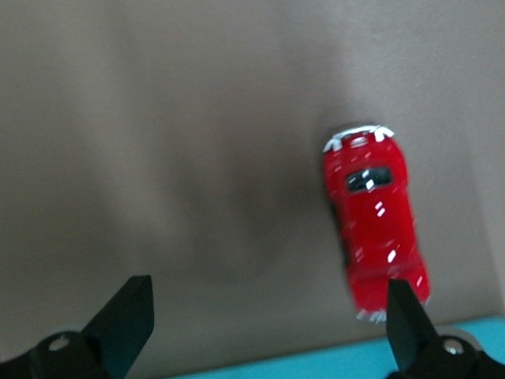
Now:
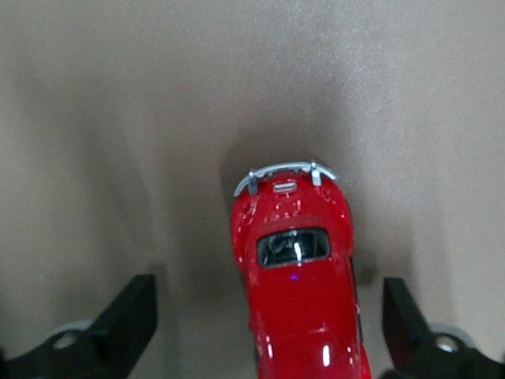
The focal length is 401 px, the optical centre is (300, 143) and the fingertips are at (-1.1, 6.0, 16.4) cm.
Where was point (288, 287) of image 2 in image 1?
[365, 207]
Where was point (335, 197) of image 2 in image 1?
[393, 149]
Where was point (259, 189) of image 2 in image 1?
[342, 145]
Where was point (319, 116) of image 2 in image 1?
[378, 93]
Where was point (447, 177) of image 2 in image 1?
[474, 129]
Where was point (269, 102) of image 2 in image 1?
[341, 87]
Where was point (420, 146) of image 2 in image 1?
[452, 108]
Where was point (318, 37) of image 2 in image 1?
[373, 38]
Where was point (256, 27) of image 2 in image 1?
[330, 35]
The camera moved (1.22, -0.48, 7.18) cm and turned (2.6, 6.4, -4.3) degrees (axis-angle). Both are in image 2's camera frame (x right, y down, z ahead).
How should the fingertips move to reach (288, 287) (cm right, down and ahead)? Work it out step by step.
Same point in image 1: (365, 207)
Lens distortion: small
Without the rotation = (365, 207) rotated by (-2.6, -6.4, 4.3) degrees = (314, 228)
Parallax in y = 228 − 287 = -59 px
Pixels from centre = 228 − 143 = 85 px
Depth = (focal length × move down − pixels from centre × move ahead) ÷ parallax = (401 × (-0.48) − 85 × 7.18) ÷ (-59) = (-192.48 − 610.3) ÷ (-59) = -802.78 ÷ (-59) = 13.6 cm
Right of the camera = (x − centre x) × depth ÷ focal length = (288 − 300) × 13.6 ÷ 401 = -0.4 cm
Down from the camera = (y − centre y) × depth ÷ focal length = (287 − 143) × 13.6 ÷ 401 = 4.9 cm
From the fingertips = (right, down, depth) − fingertips = (-0.4, 4.9, 13.6) − (-1.1, 6.0, 16.4) = (0.7, -1.1, -2.8) cm
Would the fingertips close on that exact spot? maybe
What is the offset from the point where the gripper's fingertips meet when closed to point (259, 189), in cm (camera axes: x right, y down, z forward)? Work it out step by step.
Same point in image 1: (342, 145)
Lens distortion: small
Without the rotation = (342, 145) rotated by (-2.6, -6.4, 4.3) degrees = (296, 165)
Parallax in x = 296 − 259 = 37 px
Pixels from centre = 296 − 300 = -4 px
Depth = (focal length × move right − pixels from centre × move ahead) ÷ parallax = (401 × 1.22 − (-4) × 7.18) ÷ 37 = (489.22 − (-28.72)) ÷ 37 = 517.94 ÷ 37 = 14.0 cm
Right of the camera = (x − centre x) × depth ÷ focal length = (259 − 300) × 14.0 ÷ 401 = -1.4 cm
Down from the camera = (y − centre y) × depth ÷ focal length = (189 − 143) × 14.0 ÷ 401 = 1.6 cm
From the fingertips = (right, down, depth) − fingertips = (-1.4, 1.6, 14.0) − (-1.1, 6.0, 16.4) = (-0.3, -4.4, -2.4) cm
Would the fingertips close on that exact spot? no
